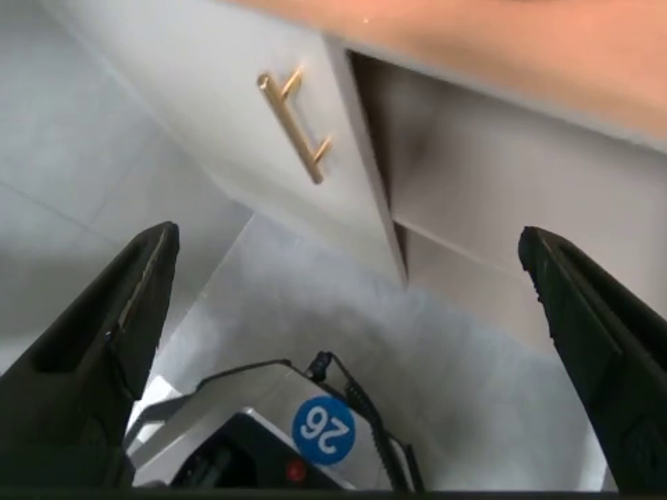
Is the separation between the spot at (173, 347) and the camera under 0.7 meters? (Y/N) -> N
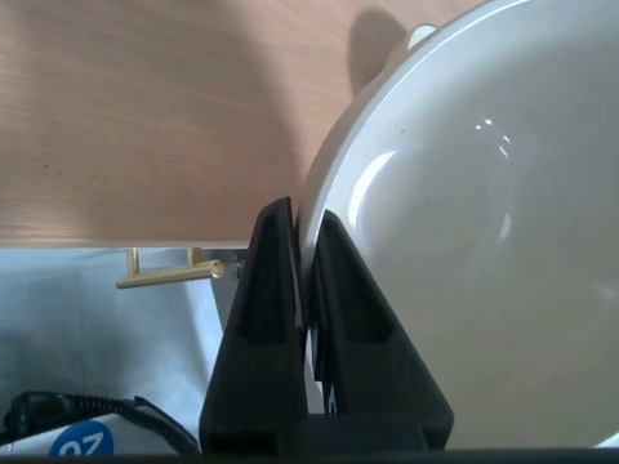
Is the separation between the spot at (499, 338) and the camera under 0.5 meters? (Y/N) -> Y
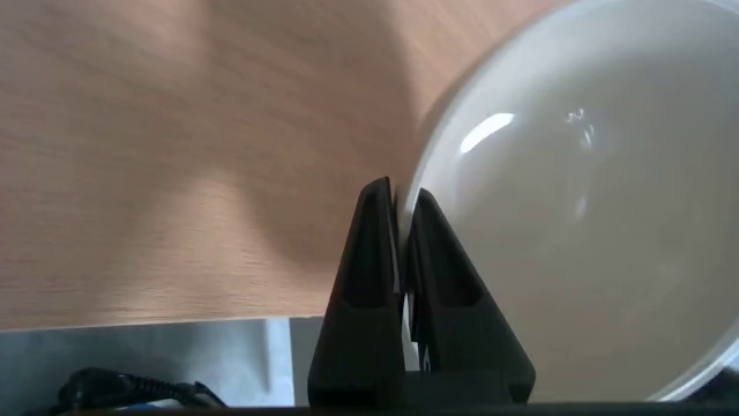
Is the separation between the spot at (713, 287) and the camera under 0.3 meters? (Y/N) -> Y
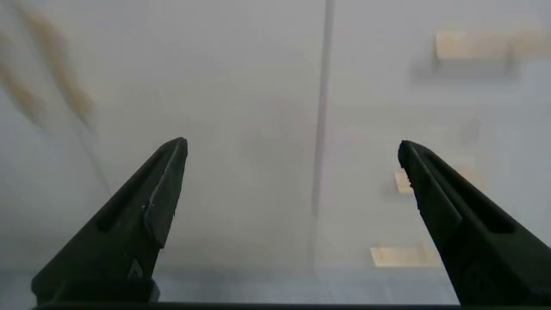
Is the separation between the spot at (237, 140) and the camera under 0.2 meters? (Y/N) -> N
